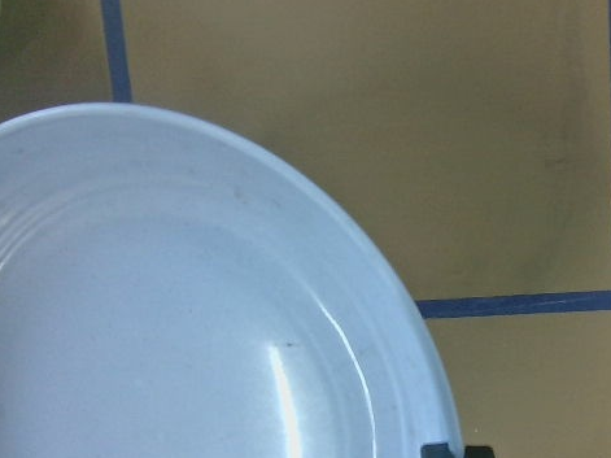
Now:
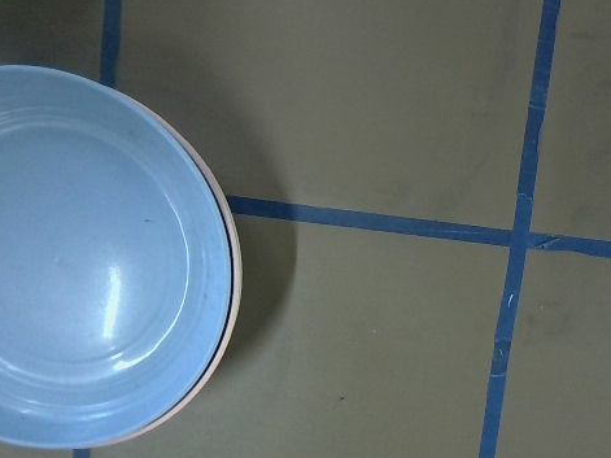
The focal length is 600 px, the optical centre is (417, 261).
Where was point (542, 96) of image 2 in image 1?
out of view
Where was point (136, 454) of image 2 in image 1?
out of view
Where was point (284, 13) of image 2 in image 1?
[307, 94]
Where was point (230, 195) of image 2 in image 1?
hidden
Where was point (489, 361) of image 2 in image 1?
out of view
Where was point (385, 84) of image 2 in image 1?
[437, 150]
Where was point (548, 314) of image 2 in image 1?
out of view
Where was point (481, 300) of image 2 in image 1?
[596, 377]
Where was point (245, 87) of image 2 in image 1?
hidden
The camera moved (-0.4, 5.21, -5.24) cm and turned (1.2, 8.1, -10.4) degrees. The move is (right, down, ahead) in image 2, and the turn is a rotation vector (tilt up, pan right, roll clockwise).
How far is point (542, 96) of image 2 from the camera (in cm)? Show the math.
Match in image 1: out of view, so can't triangulate
Depth ≈ 34.7 cm
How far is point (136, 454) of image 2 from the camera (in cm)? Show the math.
Match in image 1: out of view, so can't triangulate
Depth ≈ 36.6 cm
